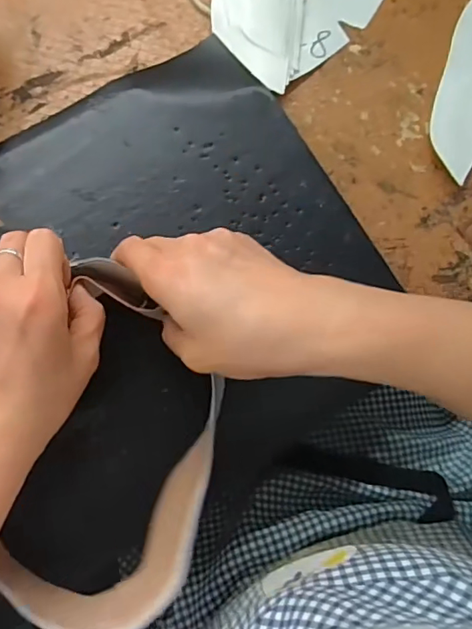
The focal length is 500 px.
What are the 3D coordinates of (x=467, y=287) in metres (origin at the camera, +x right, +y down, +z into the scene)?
(0.185, -0.023, 0.429)

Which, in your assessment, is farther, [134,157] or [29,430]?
[134,157]

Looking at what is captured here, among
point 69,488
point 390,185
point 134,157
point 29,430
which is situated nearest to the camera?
point 29,430

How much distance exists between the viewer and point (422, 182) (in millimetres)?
441

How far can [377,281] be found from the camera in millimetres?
403

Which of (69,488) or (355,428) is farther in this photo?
(355,428)

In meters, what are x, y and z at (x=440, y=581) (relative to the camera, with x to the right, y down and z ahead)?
(0.091, 0.121, 0.239)

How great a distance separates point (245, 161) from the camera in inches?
15.86

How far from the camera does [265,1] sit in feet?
1.424

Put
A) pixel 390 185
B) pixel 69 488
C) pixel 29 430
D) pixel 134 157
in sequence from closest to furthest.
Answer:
pixel 29 430
pixel 69 488
pixel 134 157
pixel 390 185

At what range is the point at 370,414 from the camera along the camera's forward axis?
0.478 m

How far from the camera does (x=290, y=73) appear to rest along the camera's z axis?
1.420 ft

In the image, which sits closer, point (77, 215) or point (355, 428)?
point (77, 215)

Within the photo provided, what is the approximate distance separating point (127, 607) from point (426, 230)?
35.7 cm

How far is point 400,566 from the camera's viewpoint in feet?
0.832

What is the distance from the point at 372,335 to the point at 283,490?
0.238 m

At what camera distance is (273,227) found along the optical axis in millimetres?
397

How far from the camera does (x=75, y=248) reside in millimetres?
373

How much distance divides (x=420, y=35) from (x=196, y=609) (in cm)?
52.1

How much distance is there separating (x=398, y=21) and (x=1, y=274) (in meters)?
0.415

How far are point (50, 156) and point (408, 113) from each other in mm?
305

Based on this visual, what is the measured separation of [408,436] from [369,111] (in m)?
0.288

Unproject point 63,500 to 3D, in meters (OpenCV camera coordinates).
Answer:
(-0.121, 0.130, 0.341)
